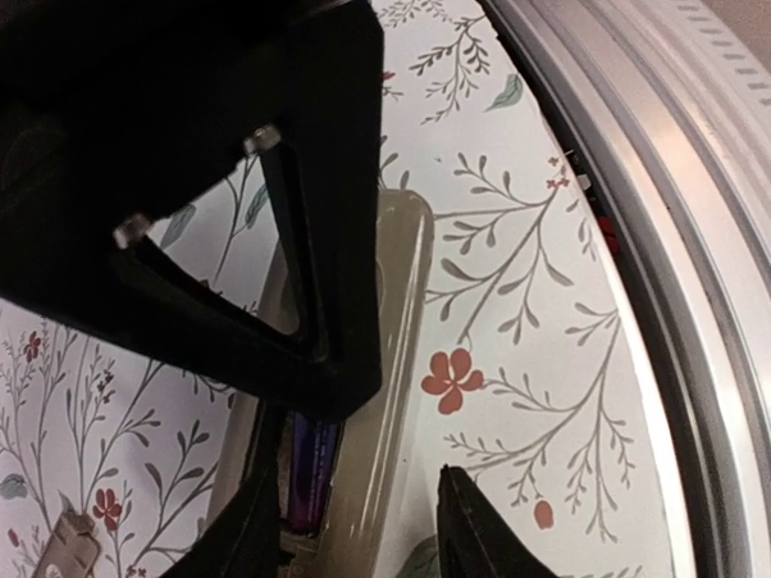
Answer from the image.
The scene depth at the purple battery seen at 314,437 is 3.8 inches.
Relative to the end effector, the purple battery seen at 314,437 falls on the left.
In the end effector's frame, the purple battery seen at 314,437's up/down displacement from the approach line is 0.3 inches up.
